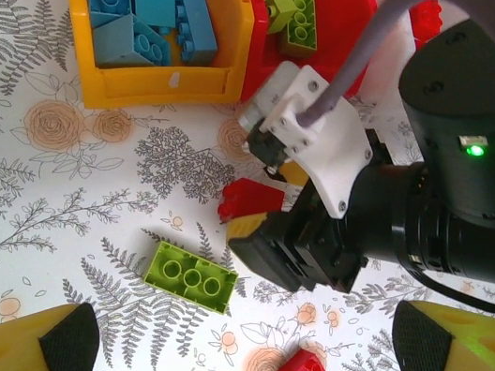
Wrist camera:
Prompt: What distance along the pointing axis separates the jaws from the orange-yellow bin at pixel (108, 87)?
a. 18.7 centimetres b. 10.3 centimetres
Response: a

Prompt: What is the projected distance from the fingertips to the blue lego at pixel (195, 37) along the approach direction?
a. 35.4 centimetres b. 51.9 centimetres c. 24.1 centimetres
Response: c

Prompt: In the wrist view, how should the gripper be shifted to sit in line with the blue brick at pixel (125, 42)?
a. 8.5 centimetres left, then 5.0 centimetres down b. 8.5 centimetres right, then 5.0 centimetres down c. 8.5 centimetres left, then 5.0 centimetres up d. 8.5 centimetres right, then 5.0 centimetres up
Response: c

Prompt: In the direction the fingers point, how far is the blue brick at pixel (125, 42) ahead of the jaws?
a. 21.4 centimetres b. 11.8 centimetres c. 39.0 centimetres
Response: a

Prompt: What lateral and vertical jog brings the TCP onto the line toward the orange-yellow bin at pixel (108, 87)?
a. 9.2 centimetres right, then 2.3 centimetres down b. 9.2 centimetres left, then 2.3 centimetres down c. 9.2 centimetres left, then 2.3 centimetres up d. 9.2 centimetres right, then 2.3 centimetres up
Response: c

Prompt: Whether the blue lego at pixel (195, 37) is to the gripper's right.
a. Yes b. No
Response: b

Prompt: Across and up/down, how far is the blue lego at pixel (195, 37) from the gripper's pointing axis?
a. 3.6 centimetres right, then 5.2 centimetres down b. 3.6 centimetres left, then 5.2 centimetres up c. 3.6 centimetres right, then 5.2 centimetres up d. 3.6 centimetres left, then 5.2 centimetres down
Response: b

